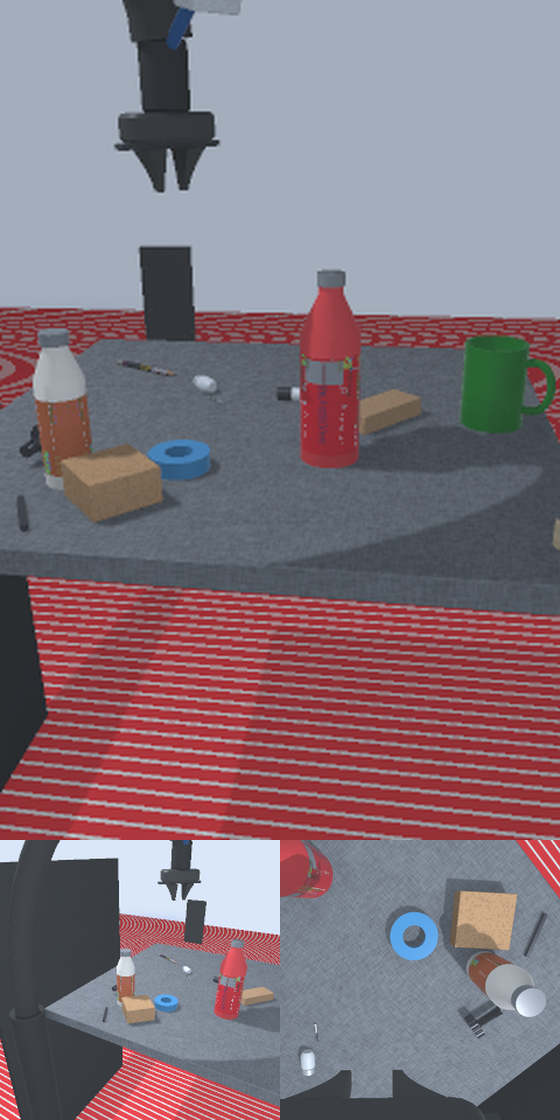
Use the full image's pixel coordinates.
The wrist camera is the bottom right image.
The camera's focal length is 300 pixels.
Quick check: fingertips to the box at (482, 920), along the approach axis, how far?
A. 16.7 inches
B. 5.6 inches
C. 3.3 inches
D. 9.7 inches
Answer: D
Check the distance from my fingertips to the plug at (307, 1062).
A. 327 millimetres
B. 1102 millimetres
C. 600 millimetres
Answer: A
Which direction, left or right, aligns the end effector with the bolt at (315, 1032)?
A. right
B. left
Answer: B
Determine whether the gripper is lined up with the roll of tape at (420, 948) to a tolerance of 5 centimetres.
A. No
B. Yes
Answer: A
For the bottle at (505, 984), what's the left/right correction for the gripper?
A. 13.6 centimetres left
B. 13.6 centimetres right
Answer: B
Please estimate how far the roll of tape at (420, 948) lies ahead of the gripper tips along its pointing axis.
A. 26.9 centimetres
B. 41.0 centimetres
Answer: A
